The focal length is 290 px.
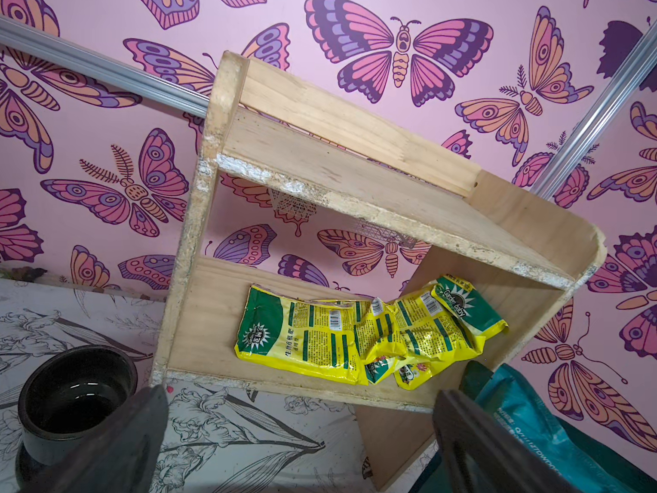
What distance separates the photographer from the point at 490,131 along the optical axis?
67.2 centimetres

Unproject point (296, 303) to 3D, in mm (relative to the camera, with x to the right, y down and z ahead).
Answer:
(-49, 76, 412)

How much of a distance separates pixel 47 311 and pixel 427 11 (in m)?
0.834

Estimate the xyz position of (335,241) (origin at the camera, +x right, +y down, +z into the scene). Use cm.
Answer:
(1.2, -1.3, 69.6)

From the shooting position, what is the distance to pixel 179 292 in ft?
0.766

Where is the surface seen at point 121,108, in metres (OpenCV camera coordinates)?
(-0.341, -0.213, 0.440)

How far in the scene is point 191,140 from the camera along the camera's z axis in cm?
49.4

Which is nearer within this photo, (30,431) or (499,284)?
(30,431)

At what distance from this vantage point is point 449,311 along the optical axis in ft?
1.324

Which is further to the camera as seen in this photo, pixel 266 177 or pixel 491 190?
pixel 491 190

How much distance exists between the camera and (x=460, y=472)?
0.291 ft

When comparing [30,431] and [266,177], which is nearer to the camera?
[266,177]

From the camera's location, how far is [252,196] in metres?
0.578

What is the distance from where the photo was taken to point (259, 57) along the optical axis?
0.460 meters

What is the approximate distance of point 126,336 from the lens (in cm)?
50.3

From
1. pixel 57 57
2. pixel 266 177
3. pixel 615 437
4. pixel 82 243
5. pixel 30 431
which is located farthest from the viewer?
pixel 615 437

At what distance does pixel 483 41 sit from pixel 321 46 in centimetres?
31.9

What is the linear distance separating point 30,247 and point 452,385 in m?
0.758

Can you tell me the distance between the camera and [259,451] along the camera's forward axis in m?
0.461

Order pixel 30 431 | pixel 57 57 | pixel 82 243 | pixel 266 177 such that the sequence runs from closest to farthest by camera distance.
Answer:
pixel 266 177 → pixel 30 431 → pixel 57 57 → pixel 82 243

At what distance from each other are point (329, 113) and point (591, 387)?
2.352 feet

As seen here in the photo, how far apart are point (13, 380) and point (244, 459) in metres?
0.351

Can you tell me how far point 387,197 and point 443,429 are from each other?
7.76 inches
